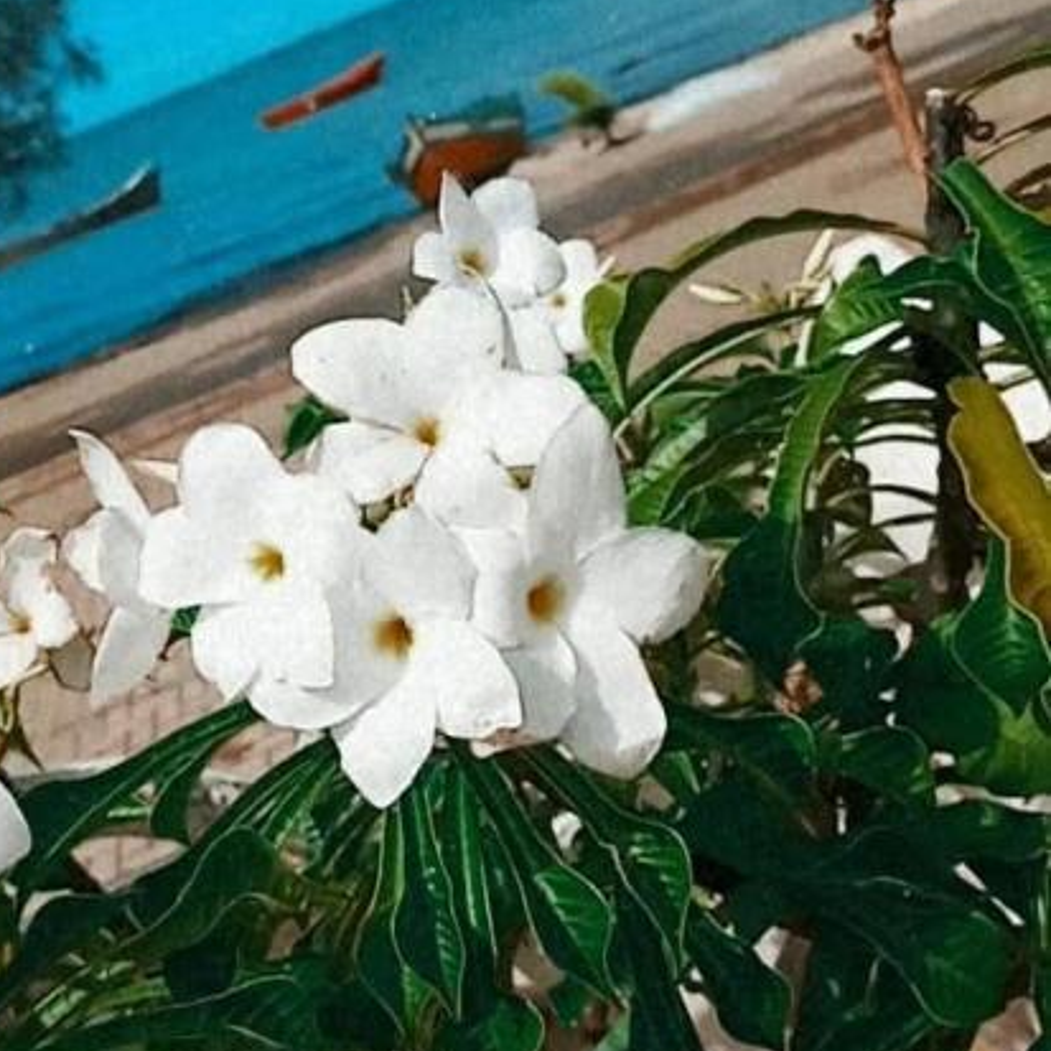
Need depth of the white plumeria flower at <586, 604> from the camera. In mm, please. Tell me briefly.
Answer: Somewhere near 672 millimetres.
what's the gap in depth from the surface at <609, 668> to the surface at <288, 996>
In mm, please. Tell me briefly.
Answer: Depth difference is 101 millimetres.
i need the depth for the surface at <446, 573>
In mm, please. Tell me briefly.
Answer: It's about 649 millimetres away.
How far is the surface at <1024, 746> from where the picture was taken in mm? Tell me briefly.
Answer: About 723 millimetres.
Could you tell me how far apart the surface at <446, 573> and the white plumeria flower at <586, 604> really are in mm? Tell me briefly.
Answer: My estimate is 39 millimetres.
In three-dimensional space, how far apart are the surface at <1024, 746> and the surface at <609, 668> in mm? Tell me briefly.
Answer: Roughly 116 millimetres.
